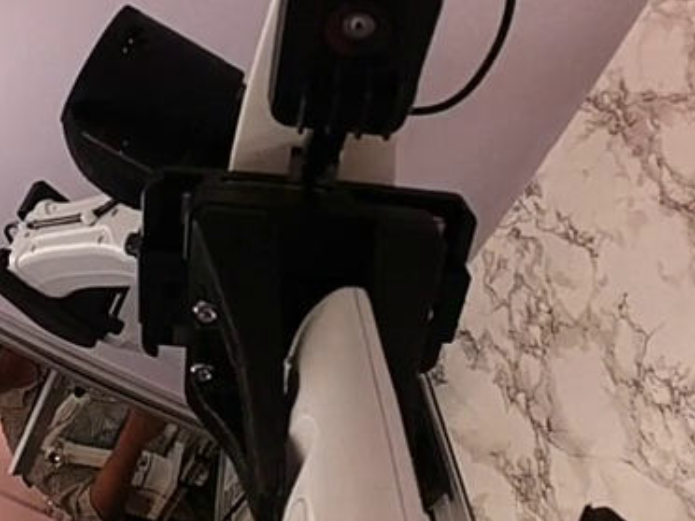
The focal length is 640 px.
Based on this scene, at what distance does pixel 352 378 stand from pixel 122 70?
15.9cm

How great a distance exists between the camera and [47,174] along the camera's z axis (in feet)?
2.32

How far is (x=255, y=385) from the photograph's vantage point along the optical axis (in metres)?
0.14

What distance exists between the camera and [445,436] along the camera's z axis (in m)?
0.63

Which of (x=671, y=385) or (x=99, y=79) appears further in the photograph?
(x=671, y=385)

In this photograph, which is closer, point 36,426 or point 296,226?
point 296,226

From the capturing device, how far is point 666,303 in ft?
1.47

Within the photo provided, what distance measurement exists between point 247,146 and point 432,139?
57.2cm

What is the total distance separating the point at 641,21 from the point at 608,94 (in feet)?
0.32

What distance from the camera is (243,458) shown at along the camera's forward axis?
0.15 meters

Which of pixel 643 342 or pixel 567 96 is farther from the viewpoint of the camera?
pixel 567 96

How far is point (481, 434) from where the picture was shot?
579 millimetres

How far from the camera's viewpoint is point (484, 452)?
56.2cm

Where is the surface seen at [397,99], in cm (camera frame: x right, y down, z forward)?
(1.2, -4.0, 15.7)

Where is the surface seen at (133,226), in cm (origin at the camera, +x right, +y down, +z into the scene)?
(-11.9, -1.8, 34.5)

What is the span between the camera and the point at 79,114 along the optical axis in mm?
230

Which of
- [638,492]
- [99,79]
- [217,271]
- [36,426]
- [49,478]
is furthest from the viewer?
[49,478]

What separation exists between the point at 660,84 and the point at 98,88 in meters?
0.53

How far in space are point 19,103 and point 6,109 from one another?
0.02 metres

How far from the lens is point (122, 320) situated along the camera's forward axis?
1.704 feet

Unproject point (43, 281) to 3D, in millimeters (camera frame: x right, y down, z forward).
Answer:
(-226, 17, 444)

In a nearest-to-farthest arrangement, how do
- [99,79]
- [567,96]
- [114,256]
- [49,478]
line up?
[99,79], [114,256], [567,96], [49,478]

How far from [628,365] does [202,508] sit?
3.603ft
